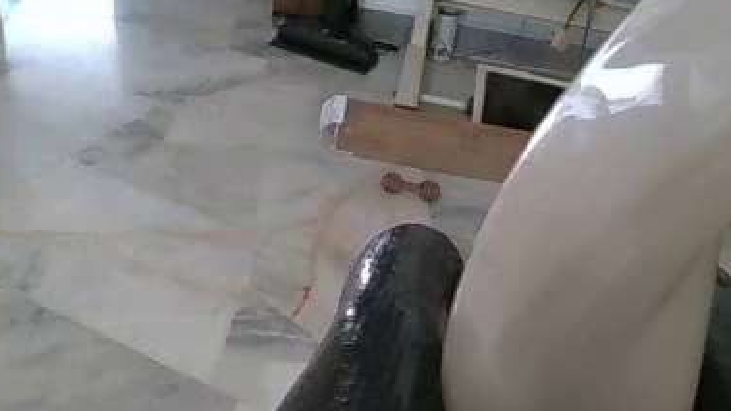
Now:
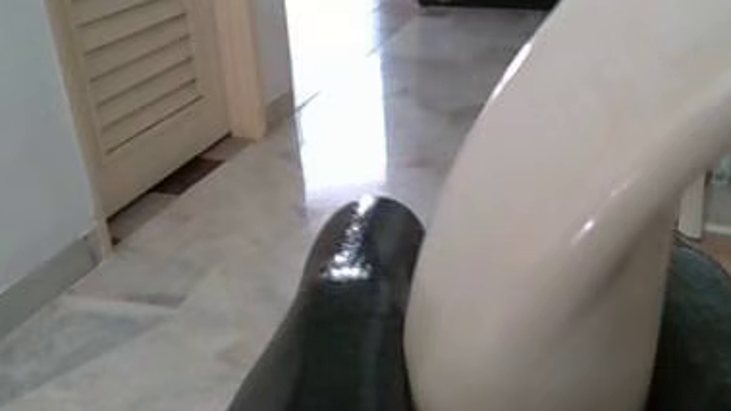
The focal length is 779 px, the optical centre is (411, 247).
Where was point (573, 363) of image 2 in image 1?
moved
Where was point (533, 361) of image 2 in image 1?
moved
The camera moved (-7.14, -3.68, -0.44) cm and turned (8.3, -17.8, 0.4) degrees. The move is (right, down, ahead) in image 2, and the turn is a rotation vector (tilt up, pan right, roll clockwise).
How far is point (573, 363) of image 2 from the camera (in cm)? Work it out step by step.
Same point in image 1: it moved, so can't triangulate
Estimated depth ≈ 5.6 cm
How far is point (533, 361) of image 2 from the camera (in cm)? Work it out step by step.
Same point in image 1: it moved, so can't triangulate
Estimated depth ≈ 5.6 cm
